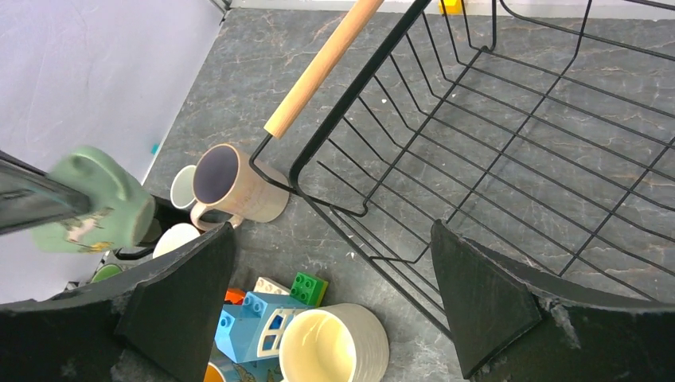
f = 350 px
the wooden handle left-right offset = 0.021 metres to the right
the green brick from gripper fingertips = 0.296 metres
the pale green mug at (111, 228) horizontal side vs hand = Left
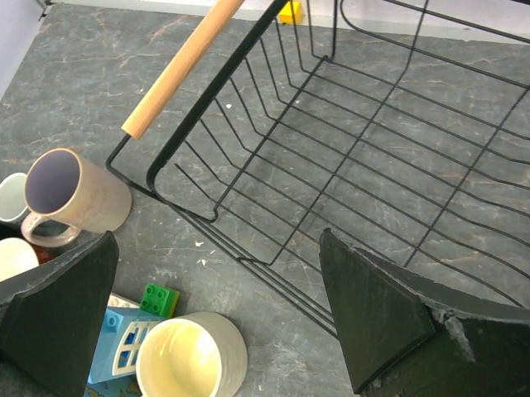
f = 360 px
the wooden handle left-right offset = 0.019 metres to the left
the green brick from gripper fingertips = 0.296 metres
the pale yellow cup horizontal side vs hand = Left
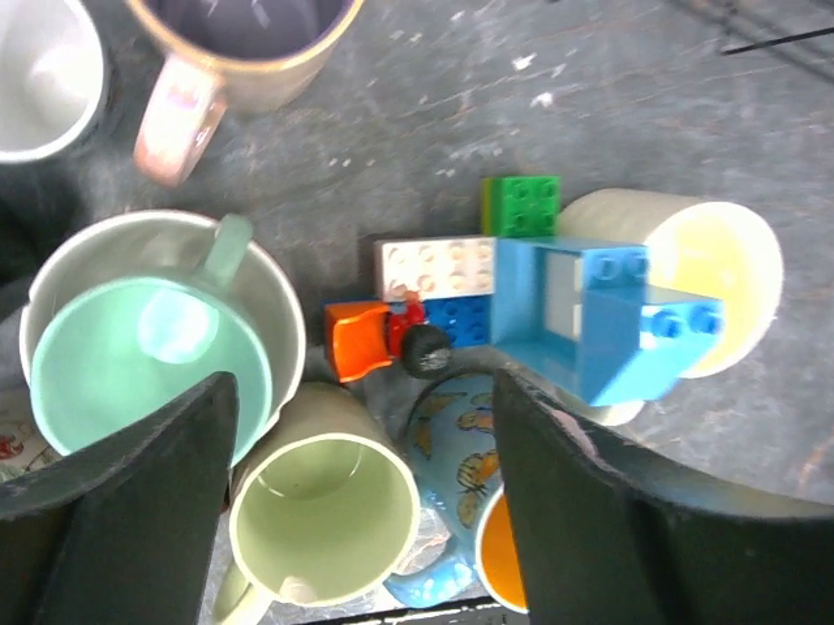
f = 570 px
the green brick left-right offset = 0.082 metres to the right
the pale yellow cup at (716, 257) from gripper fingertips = 0.260 metres
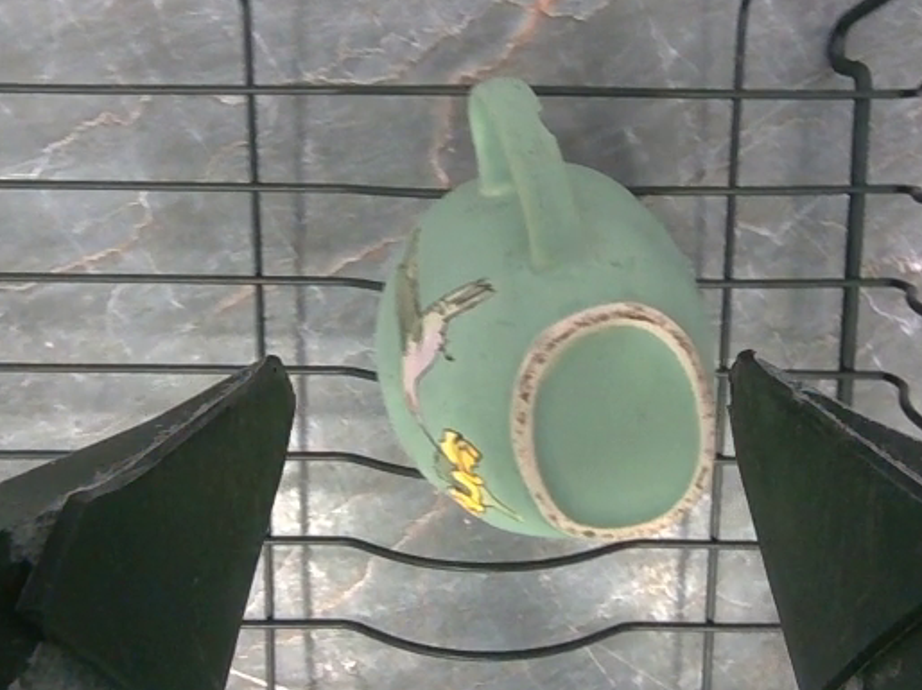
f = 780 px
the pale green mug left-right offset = 0.007 metres to the right
